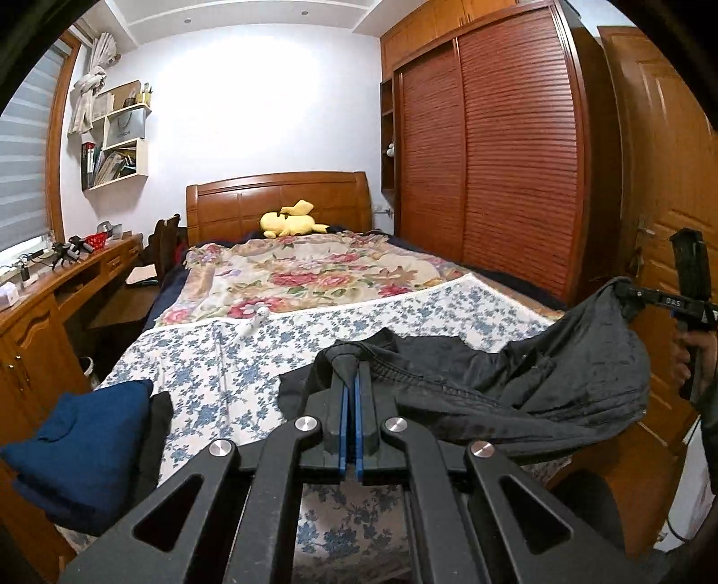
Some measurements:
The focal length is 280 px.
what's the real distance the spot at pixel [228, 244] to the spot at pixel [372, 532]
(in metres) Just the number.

1.733

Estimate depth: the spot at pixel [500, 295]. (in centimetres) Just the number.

88.4

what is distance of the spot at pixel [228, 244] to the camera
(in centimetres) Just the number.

162.8

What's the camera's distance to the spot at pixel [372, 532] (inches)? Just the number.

10.1

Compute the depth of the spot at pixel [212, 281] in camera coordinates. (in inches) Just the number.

46.3

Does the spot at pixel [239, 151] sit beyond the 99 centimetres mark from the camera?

Yes

